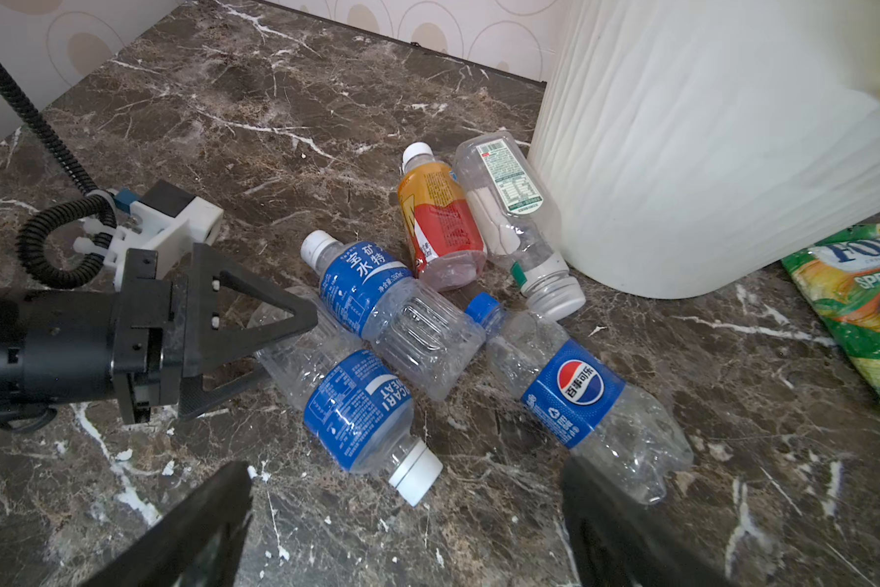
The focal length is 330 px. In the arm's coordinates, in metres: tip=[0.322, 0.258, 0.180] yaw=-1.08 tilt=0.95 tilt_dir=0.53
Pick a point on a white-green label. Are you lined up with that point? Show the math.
White-green label: at (522, 198)
Spot straight below the gripper: (412, 475)
Error right in the picture ≈ 0.092 m
Error up in the picture ≈ 0.185 m
Picture right, in the arm's axes = (cos(yaw), sin(yaw)) = (cos(-1.08), sin(-1.08)) = (0.471, -0.882)
Picture up, in the arm's axes = (-sin(yaw), cos(yaw)) = (0.882, 0.471)
Move = error right * picture right + error up * picture up = 0.092 * (0.471, -0.882) + 0.185 * (0.882, 0.471) = (0.207, 0.006) m
Goal = tip + move = (0.322, 0.258) + (0.207, 0.006) = (0.529, 0.264) m
Length of the move = sqrt(0.207^2 + 0.006^2) = 0.207 m
Lined up (within 0.02 m)? 0.207 >= 0.02, so no
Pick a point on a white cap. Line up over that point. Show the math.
White cap: at (414, 477)
Spot straight below the gripper: (412, 475)
Error right in the picture ≈ 0.001 m
Error up in the picture ≈ 0.000 m
Picture right, in the arm's axes = (cos(yaw), sin(yaw)) = (cos(-1.08), sin(-1.08)) = (0.471, -0.882)
Picture up, in the arm's axes = (-sin(yaw), cos(yaw)) = (0.882, 0.471)
Move = error right * picture right + error up * picture up = 0.001 * (0.471, -0.882) + 0.000 * (0.882, 0.471) = (0.000, -0.001) m
Goal = tip + move = (0.322, 0.258) + (0.000, -0.001) = (0.322, 0.257) m
Length of the move = sqrt(0.000^2 + (-0.001)^2) = 0.001 m
Lined up already (within 0.02 m)? 0.001 < 0.02, so yes
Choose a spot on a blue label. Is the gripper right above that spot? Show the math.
Blue label: at (358, 396)
Spot straight below the gripper: (412, 475)
Error right in the picture ≈ -0.031 m
Error up in the picture ≈ 0.039 m
Picture right, in the arm's axes = (cos(yaw), sin(yaw)) = (cos(-1.08), sin(-1.08)) = (0.471, -0.882)
Picture up, in the arm's axes = (-sin(yaw), cos(yaw)) = (0.882, 0.471)
Move = error right * picture right + error up * picture up = -0.031 * (0.471, -0.882) + 0.039 * (0.882, 0.471) = (0.020, 0.046) m
Goal = tip + move = (0.322, 0.258) + (0.020, 0.046) = (0.342, 0.304) m
Length of the move = sqrt(0.020^2 + 0.046^2) = 0.050 m
Lined up (within 0.02 m)? 0.050 >= 0.02, so no
